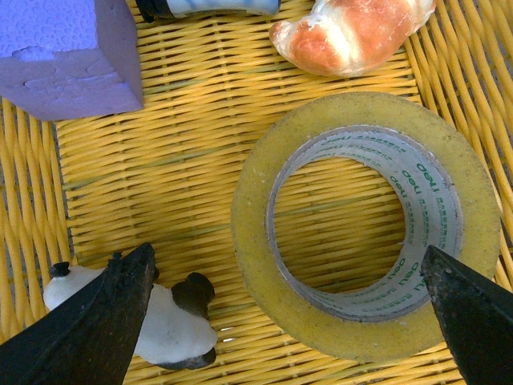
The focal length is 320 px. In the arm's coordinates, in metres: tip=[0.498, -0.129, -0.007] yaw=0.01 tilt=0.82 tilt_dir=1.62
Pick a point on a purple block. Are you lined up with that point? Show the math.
Purple block: pixel (64, 55)
Going straight down, the gripper lands at: (283, 263)
Error right in the image ≈ -0.089 m
Error up in the image ≈ 0.079 m
Image right, in the arm's axes = (cos(yaw), sin(yaw)) = (cos(0.01), sin(0.01)) = (1.000, 0.010)
Image up, in the arm's axes = (-sin(yaw), cos(yaw)) = (-0.010, 1.000)
Move = error right · image right + error up · image up = -0.089 · (1.000, 0.010) + 0.079 · (-0.010, 1.000) = (-0.090, 0.078) m
Target = tip + move = (0.498, -0.129) + (-0.090, 0.078) = (0.408, -0.051) m
Length of the move = √((-0.090)² + 0.078²) = 0.119 m
Lined up (within 0.02 m)? 0.119 ≥ 0.02, so no
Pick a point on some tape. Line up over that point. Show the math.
Tape: pixel (255, 241)
Going straight down, the gripper lands at: (283, 263)
Error right in the image ≈ -0.012 m
Error up in the image ≈ 0.008 m
Image right, in the arm's axes = (cos(yaw), sin(yaw)) = (cos(0.01), sin(0.01)) = (1.000, 0.010)
Image up, in the arm's axes = (-sin(yaw), cos(yaw)) = (-0.010, 1.000)
Move = error right · image right + error up · image up = -0.012 · (1.000, 0.010) + 0.008 · (-0.010, 1.000) = (-0.012, 0.008) m
Target = tip + move = (0.498, -0.129) + (-0.012, 0.008) = (0.486, -0.121) m
Length of the move = √((-0.012)² + 0.008²) = 0.014 m
Already lined up (within 0.02 m)? 0.014 < 0.02, so yes
